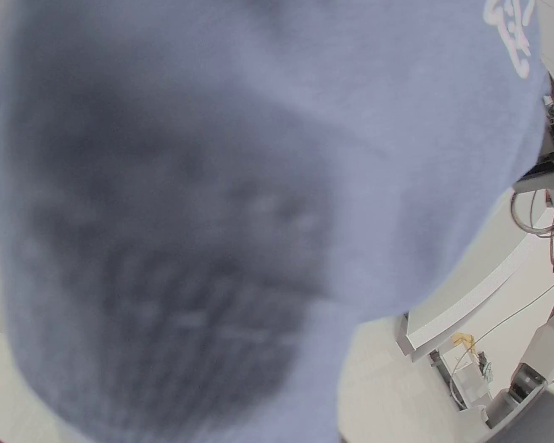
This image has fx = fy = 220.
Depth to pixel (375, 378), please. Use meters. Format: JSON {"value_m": 0.964}
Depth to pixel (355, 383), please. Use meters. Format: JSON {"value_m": 0.819}
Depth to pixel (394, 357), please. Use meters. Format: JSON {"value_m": 1.309}
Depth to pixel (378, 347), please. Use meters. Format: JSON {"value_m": 1.223}
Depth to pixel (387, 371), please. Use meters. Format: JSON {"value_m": 1.101}
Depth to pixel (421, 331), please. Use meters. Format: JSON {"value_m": 1.414}
